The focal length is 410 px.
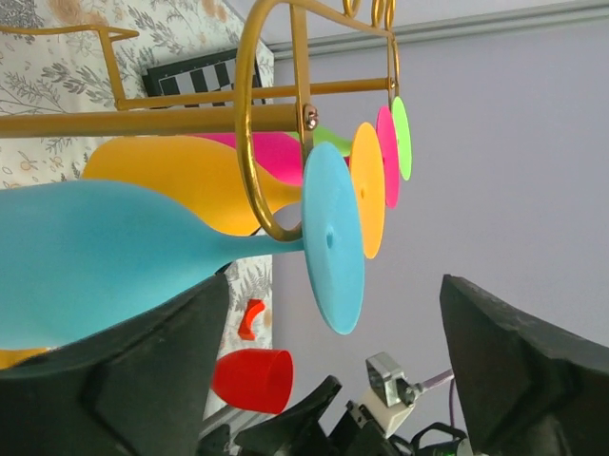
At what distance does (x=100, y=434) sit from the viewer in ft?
0.231

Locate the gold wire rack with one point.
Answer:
[130, 120]

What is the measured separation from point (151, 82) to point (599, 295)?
2.665 ft

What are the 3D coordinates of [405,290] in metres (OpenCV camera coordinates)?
(0.209, 0.128, 0.822)

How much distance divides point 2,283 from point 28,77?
0.316 meters

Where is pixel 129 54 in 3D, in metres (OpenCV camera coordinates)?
(-0.213, -0.214, 0.526)

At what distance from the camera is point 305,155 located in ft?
0.506

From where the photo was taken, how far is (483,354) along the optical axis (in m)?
0.101

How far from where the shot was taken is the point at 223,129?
16.7cm

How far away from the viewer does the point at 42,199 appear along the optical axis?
0.595ft

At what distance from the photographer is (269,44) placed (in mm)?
902

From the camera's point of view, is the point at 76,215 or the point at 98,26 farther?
the point at 98,26

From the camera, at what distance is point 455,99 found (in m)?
0.799

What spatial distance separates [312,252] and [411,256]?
28.27 inches

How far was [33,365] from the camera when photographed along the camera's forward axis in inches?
2.93

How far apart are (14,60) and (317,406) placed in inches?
17.42

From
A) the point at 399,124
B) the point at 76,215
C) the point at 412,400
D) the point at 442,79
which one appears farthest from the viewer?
the point at 442,79

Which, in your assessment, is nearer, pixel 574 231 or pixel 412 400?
pixel 412 400
